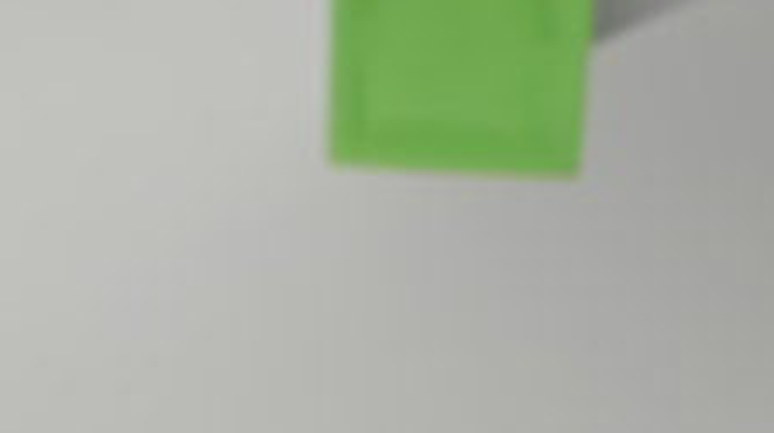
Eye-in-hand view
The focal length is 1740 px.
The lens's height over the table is 0.462 meters.
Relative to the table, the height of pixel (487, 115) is 0.106 meters.
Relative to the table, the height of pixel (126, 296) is 0.000 meters.
